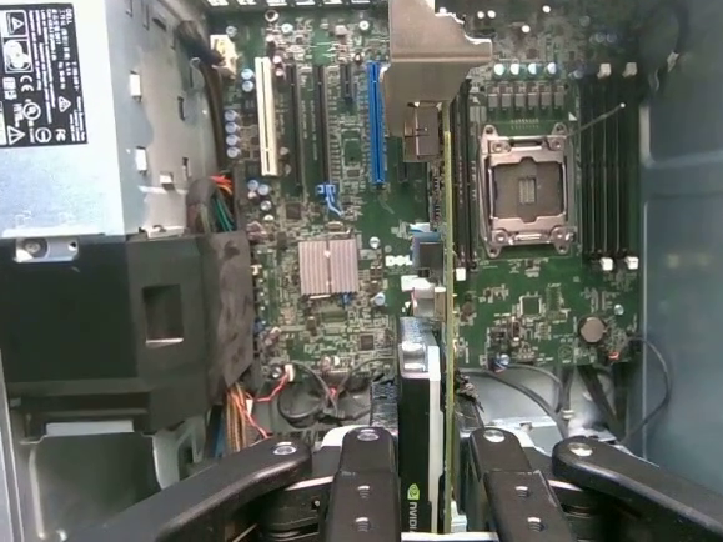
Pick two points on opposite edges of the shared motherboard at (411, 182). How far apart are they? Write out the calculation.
Physical size ≈ 31.0 cm
Endpoints: (236, 199), (635, 162)
Size in the image = √((635 − 236)² + (199 − 162)²) = 401 px
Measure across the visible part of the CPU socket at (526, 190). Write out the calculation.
Physical size ≈ 8.3 cm
Endpoints: (524, 136), (528, 243)
Size in the image = √((528 − 524)² + (243 − 136)²) = 107 px
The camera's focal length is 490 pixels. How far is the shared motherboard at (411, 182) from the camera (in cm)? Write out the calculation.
Distance = focal length × physical size ÷ size in the image = 490 × 31.0 ÷ 401 = 37.9 cm
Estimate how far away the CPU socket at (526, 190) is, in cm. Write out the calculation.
Distance = focal length × physical size ÷ size in the image = 490 × 8.3 ÷ 107 = 38.0 cm
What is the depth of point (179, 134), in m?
0.309
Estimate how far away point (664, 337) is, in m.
0.366
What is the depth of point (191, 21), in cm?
31.5
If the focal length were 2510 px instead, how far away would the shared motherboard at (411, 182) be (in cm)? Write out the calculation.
Distance = focal length × physical size ÷ size in the image = 2510 × 31.0 ÷ 401 = 194.0 cm
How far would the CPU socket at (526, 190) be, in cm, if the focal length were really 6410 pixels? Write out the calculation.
Distance = focal length × physical size ÷ size in the image = 6410 × 8.3 ÷ 107 = 497.2 cm
